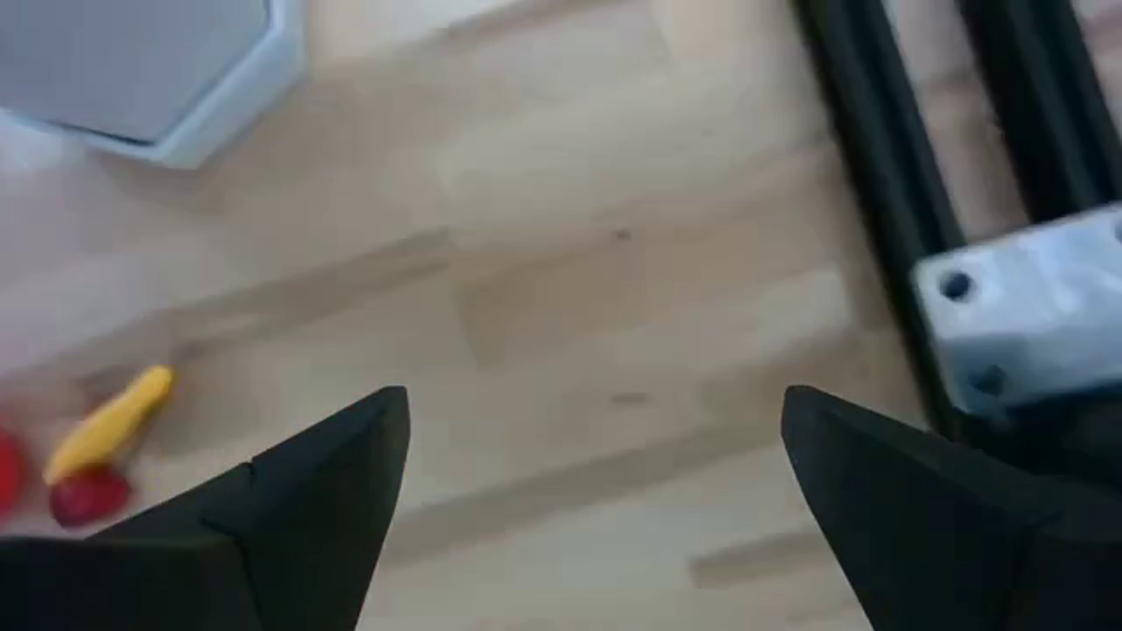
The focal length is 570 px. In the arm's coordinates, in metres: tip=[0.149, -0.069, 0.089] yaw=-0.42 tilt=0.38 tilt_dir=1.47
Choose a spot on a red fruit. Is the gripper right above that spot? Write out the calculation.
Red fruit: pixel (92, 493)
Going straight down, the gripper lands at: (623, 362)
Gap right in the image ≈ -0.201 m
Gap up in the image ≈ -0.050 m
Image right, in the arm's axes = (cos(yaw), sin(yaw)) = (cos(-0.42), sin(-0.42)) = (0.913, -0.408)
Image up, in the arm's axes = (-sin(yaw), cos(yaw)) = (0.408, 0.913)
Move = gap right × image right + gap up × image up = -0.201 × (0.913, -0.408) + (-0.050) × (0.408, 0.913) = (-0.204, 0.036) m
New position = tip + move = (0.149, -0.069) + (-0.204, 0.036) = (-0.055, -0.033) m
Length of the move = √((-0.204)² + 0.036²) = 0.207 m
Lined up (within 0.02 m)? 0.207 ≥ 0.02, so no
